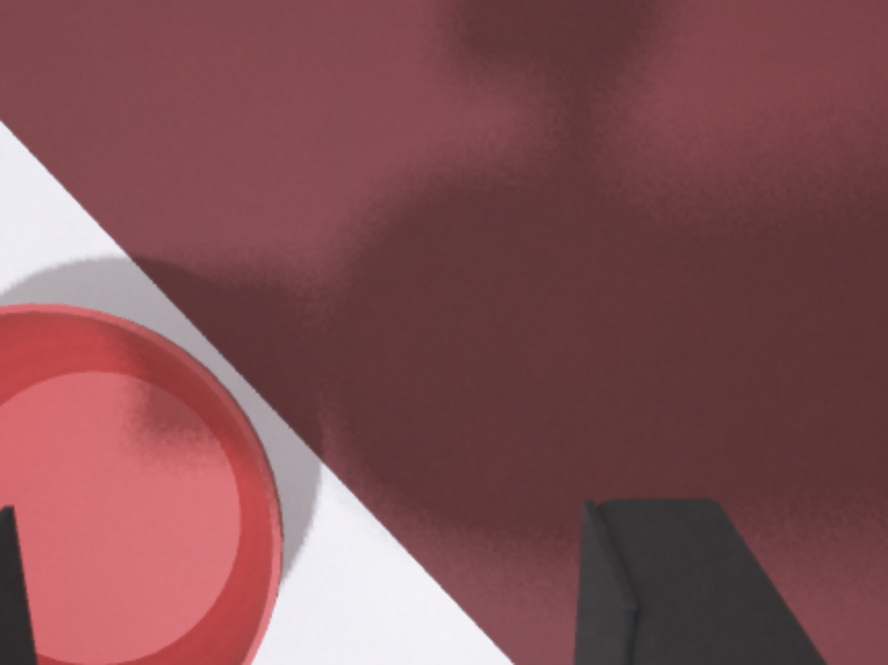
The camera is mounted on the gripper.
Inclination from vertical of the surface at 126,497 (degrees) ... 90
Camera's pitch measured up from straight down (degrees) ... 1
